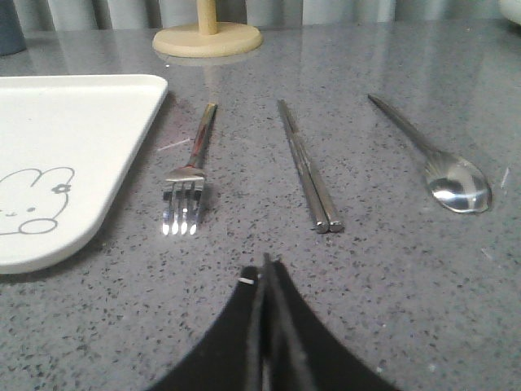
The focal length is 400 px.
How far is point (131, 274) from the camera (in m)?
0.195
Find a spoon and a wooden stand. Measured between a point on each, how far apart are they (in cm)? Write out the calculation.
Spoon: at (457, 182), depth ≈ 24.5 cm
Wooden stand: at (210, 38), depth ≈ 53.5 cm
Difference in the image plane ≈ 26.7 cm
Depth difference = 53.5 - 24.5 = 29.0 cm
Straight-line distance = √(difference in the image plane² + depth difference²) = √(26.7² + 29.0²) = 39.4 cm
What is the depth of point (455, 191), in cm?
24.0
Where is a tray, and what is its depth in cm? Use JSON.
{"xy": [73, 130], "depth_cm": 32.9}
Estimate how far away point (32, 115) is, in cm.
35.6
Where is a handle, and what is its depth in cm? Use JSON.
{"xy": [201, 140], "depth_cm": 30.6}
